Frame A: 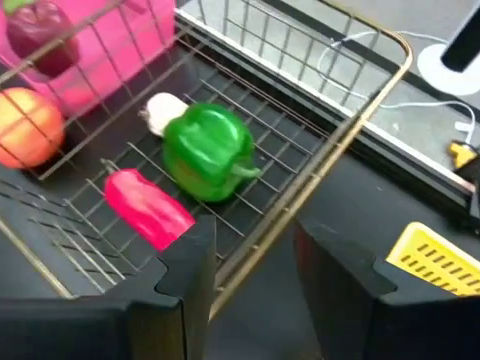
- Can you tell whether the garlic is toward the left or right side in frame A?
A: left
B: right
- A: left
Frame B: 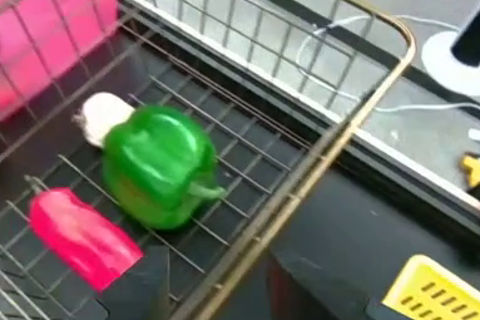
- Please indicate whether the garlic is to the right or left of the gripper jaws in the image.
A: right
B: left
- B: left
